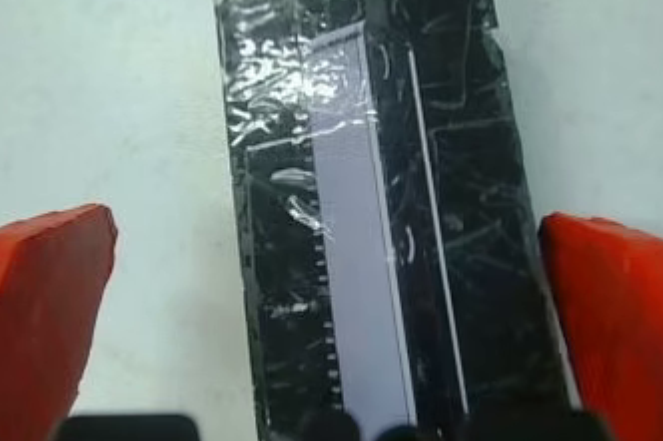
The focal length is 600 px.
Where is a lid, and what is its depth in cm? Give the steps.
Location: (378, 228)
Endpoints: (238, 229), (525, 176)
Apparent size = √((525 − 238)² + (229 − 176)²) = 292 px
Actual size ≈ 5.1 cm
Distance = focal length × actual size ÷ apparent size = 600 × 5.1 ÷ 292 = 10.5 cm
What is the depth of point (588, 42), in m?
0.13
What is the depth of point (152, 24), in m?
0.14
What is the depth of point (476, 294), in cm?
10.1
